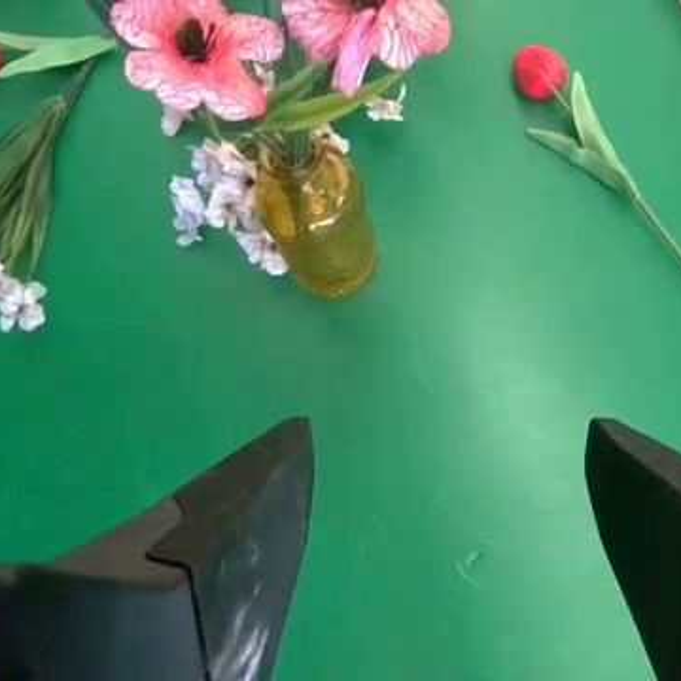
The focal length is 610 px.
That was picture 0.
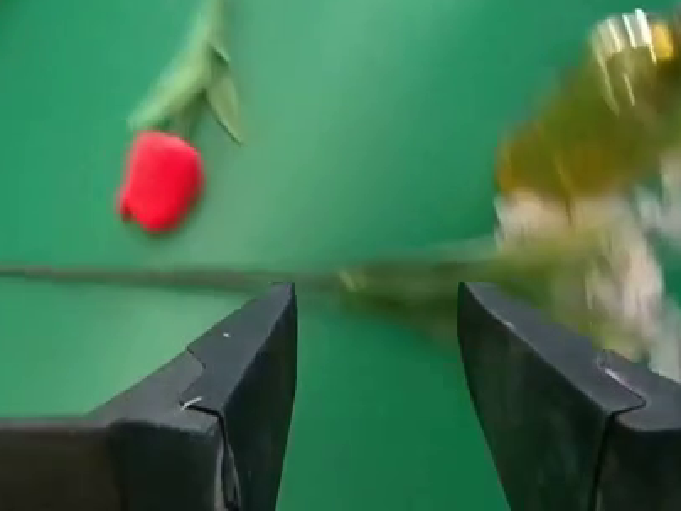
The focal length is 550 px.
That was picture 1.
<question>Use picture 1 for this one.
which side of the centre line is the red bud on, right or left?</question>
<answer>left</answer>
